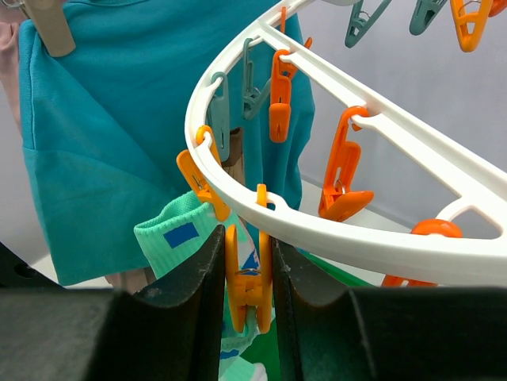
Under 63 centimetres from my fingertips to the green tray at (263, 352)?
Answer: Yes
What's the horizontal offset of the orange peg at (341, 202) from the tool tip in this view?
Answer: 4.1 centimetres right
